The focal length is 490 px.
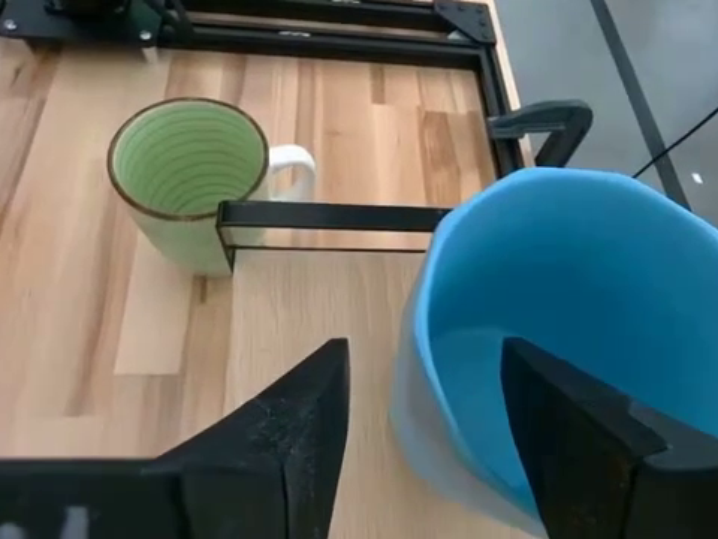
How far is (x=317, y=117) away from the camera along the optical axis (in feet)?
1.463

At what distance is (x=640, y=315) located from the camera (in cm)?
14.1

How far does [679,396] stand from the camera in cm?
12.8

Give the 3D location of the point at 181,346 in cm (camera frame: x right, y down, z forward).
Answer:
(-12.1, 5.3, 34.0)

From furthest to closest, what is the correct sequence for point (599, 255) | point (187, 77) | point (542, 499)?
point (187, 77)
point (599, 255)
point (542, 499)

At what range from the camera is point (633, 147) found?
1667 millimetres

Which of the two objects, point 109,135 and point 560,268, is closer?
point 560,268

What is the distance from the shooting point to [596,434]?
6.6 cm

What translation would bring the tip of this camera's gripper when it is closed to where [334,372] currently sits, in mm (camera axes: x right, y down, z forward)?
(-21, -1, -22)

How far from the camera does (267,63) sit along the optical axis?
470mm

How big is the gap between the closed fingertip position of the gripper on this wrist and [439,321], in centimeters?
8.2

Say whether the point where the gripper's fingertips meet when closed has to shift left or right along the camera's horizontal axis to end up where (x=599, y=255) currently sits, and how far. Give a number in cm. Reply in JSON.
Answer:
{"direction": "right", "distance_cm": 5.7}

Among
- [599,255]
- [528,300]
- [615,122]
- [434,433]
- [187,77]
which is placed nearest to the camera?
[434,433]

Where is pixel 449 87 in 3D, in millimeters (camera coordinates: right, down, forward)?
(91, -182, 482)

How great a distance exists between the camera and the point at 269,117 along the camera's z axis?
0.440m

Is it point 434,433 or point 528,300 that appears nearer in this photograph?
point 434,433

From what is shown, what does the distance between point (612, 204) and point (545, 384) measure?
0.073 m

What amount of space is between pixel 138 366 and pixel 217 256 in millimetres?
94

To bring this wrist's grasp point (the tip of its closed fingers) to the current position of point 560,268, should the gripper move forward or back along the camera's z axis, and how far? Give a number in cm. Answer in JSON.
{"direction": "forward", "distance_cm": 4.8}

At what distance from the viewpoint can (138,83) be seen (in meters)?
0.442

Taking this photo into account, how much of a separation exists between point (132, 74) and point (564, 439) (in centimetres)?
48.3

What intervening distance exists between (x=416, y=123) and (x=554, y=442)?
41.3cm

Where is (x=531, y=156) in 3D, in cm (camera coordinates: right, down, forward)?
(16.2, -10.5, 44.5)

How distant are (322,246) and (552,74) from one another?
74.95 inches

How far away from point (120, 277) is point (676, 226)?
34.7 centimetres

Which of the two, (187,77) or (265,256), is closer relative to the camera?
(265,256)

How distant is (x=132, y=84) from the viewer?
0.440 metres
